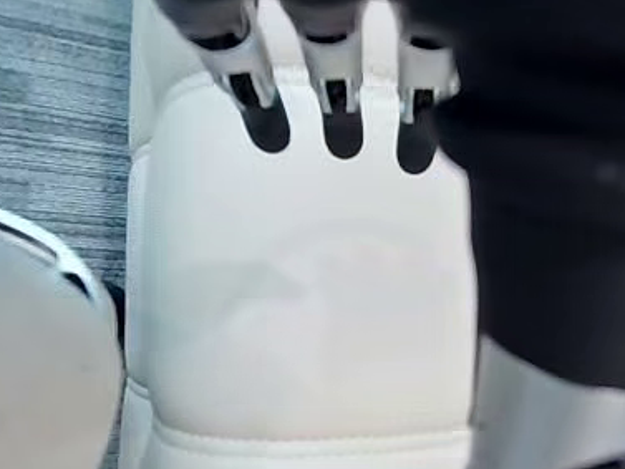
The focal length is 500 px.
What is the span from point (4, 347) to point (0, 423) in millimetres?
27

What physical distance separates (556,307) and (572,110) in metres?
0.021

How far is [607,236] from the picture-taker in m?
0.046

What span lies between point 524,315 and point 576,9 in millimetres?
31

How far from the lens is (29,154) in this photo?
22.28 inches

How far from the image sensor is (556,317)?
52 mm

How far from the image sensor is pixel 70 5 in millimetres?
601

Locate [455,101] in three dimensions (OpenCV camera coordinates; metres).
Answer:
(0.015, -0.014, 0.053)

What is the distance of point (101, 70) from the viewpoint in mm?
599

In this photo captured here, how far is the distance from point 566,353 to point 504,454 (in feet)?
0.059

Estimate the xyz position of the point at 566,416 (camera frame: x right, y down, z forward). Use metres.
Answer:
(0.031, 0.022, 0.056)

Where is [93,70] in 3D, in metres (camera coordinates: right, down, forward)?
(-0.228, -0.171, 0.597)

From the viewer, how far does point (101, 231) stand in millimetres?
575

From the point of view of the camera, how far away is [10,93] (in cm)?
57.1

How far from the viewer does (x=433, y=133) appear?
6.1cm

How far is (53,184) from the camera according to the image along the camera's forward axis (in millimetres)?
568
